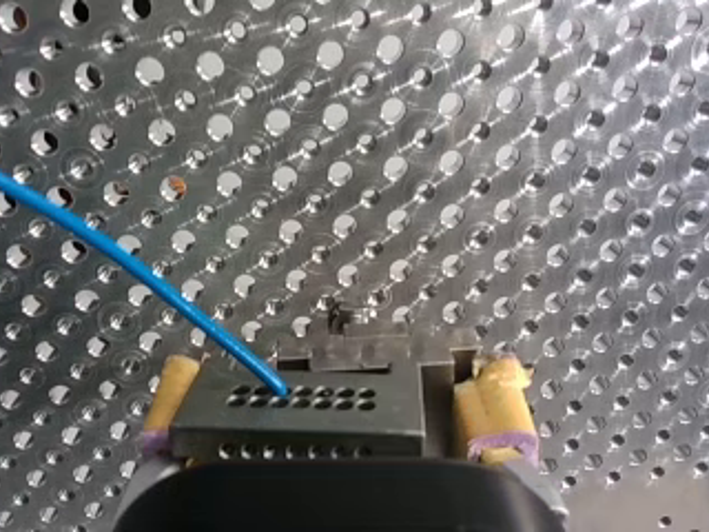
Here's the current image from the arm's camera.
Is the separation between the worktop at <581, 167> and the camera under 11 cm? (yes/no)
No
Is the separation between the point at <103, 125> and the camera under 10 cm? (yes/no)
No
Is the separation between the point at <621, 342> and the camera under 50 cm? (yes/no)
Yes
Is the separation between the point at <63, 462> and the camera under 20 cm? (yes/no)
No
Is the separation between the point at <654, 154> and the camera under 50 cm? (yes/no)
Yes
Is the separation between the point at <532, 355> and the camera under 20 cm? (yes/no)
No
